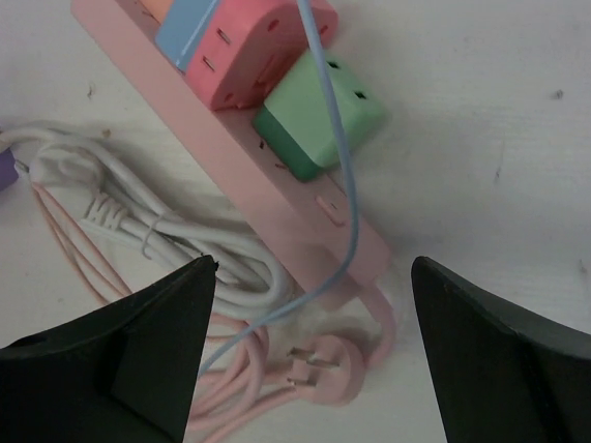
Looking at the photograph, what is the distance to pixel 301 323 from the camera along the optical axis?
0.23 meters

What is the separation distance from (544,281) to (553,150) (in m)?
0.06

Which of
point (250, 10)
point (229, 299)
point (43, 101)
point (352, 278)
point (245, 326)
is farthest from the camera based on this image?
point (43, 101)

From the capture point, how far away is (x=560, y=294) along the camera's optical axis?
18.6 centimetres

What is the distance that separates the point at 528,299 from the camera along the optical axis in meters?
0.19

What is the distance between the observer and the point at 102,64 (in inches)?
9.72

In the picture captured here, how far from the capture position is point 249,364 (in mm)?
231

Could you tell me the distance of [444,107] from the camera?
0.622ft

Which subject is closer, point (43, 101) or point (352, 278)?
point (352, 278)

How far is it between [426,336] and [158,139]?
188 mm

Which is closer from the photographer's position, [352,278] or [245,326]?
[352,278]

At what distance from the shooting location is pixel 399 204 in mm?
204

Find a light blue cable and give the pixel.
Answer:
(346, 170)

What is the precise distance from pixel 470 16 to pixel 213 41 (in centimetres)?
11.7

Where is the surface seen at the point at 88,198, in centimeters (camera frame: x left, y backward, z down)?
(10.7, -21.6, -1.2)

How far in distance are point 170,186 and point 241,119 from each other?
0.269 feet

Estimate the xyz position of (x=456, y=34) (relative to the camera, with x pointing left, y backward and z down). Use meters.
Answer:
(-0.075, -0.182, -0.086)

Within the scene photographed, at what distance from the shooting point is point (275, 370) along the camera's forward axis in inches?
9.60

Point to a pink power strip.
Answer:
[257, 170]
